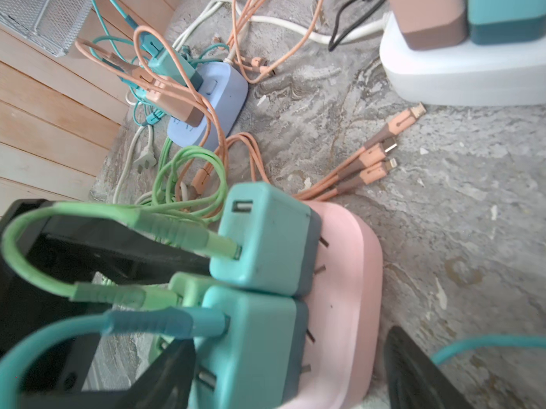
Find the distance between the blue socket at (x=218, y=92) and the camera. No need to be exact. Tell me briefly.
From the viewpoint of this photo, the blue socket at (x=218, y=92) is 26 centimeters away.
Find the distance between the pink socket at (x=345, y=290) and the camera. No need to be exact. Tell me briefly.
From the viewpoint of this photo, the pink socket at (x=345, y=290) is 12 centimeters away.
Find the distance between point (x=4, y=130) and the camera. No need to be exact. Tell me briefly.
From the viewpoint of this photo, point (x=4, y=130) is 55 centimeters away.
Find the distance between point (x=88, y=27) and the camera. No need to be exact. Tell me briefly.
From the viewpoint of this photo, point (x=88, y=27) is 57 centimeters away.
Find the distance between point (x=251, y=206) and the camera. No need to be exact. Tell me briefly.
From the viewpoint of this photo, point (x=251, y=206) is 11 centimeters away.
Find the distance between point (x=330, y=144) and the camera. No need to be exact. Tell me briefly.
From the viewpoint of this photo, point (x=330, y=144) is 19 centimeters away.
